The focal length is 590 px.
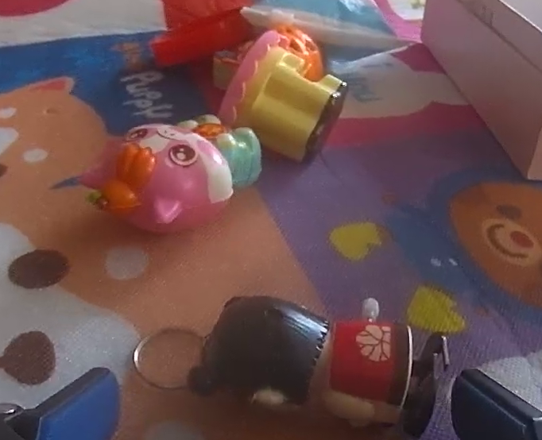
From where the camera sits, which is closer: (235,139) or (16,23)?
(235,139)

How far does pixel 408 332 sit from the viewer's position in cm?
15.2

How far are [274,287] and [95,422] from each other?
0.310ft

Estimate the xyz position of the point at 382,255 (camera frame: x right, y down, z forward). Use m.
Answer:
(0.042, 0.013, 0.219)

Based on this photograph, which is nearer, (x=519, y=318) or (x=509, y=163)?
(x=519, y=318)

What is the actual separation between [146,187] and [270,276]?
53 mm

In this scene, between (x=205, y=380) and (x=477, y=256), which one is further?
(x=477, y=256)

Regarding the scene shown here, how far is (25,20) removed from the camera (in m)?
0.391

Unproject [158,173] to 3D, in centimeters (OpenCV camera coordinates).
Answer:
(-3.8, -1.6, 19.7)

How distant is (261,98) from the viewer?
0.818 feet

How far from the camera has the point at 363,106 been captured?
0.324m

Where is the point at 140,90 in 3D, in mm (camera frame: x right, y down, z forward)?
(-75, -74, 330)

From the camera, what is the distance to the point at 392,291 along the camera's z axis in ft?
0.670

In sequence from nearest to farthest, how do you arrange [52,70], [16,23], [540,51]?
[540,51] → [52,70] → [16,23]

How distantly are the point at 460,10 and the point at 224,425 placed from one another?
29.1 centimetres

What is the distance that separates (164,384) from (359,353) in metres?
0.059

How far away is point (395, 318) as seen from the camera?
0.193 m

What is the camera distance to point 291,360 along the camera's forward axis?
0.147 meters

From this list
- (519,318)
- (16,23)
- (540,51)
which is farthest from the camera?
(16,23)

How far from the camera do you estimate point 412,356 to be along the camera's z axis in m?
0.147

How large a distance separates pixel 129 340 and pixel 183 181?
0.184ft

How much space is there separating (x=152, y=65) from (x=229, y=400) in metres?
0.255

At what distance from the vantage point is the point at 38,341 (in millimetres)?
176
